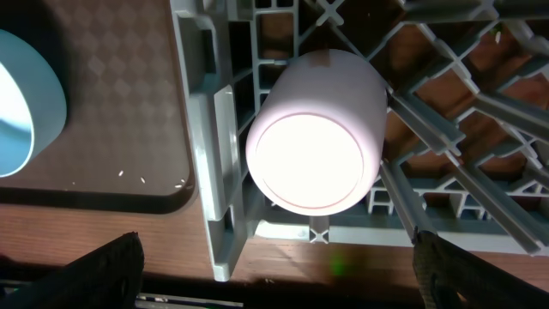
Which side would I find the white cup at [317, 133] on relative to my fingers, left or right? Right.
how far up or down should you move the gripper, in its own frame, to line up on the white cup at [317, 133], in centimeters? Up 3.3 cm.
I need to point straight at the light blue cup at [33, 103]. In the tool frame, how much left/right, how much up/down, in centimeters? Left 16.7 cm / up 2.3 cm.
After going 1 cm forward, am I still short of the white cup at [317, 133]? Yes.
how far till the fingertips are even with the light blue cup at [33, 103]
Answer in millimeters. 116 mm.
